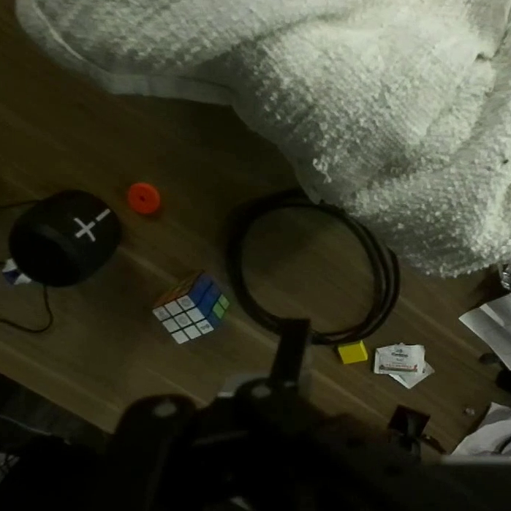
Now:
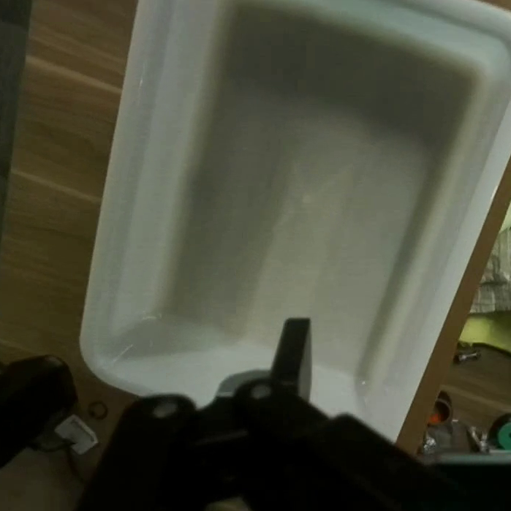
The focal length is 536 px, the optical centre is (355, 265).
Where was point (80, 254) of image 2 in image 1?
out of view
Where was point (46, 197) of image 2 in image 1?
out of view
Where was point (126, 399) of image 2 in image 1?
[25, 65]
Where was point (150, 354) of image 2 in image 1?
out of view
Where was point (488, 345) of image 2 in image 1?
out of view
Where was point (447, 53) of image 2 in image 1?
out of view
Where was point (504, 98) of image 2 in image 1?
out of view
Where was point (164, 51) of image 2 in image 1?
out of view
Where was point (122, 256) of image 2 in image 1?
out of view
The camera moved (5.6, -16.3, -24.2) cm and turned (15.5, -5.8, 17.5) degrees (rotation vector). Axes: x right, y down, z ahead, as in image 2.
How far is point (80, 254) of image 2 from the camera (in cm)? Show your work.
Match in image 1: out of view, so can't triangulate
Depth: about 80.2 cm
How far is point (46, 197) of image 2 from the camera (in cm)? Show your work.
Match in image 1: out of view, so can't triangulate
Depth: about 78.3 cm
